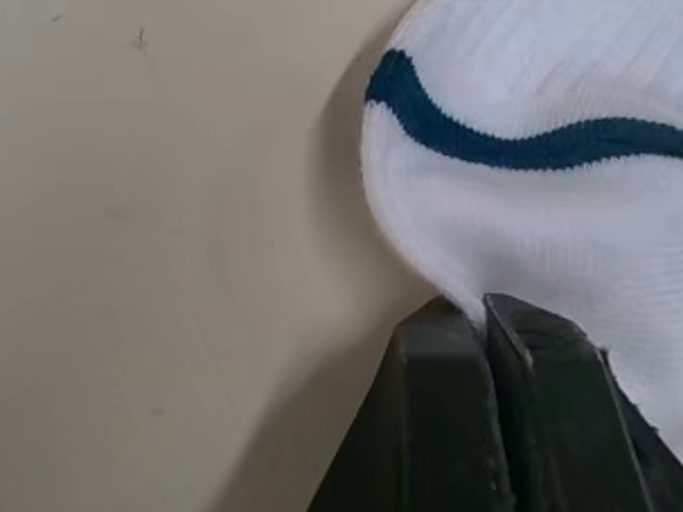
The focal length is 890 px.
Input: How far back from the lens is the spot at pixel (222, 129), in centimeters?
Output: 10.5 cm
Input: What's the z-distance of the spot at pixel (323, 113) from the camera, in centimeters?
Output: 11.1 cm
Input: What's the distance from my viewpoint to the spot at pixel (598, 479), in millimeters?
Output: 63 mm
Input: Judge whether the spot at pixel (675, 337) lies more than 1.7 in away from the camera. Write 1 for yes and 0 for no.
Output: 1
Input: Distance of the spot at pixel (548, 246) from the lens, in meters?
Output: 0.099 m
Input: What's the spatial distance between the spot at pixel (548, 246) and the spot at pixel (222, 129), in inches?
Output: 1.6 in
